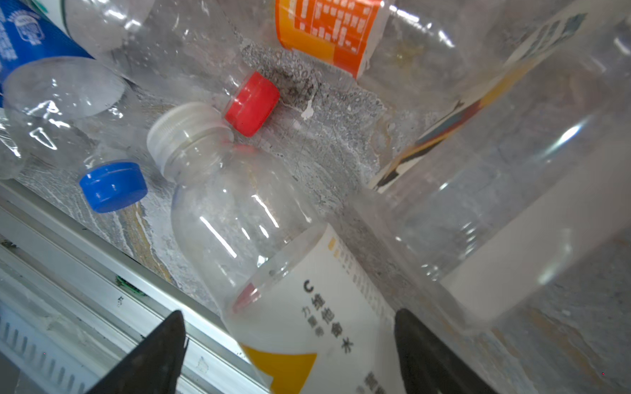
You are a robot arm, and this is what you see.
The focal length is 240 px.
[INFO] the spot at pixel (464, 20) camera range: 13.5 cm
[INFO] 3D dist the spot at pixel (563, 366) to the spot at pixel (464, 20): 18.1 cm
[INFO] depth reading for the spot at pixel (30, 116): 10.2 cm
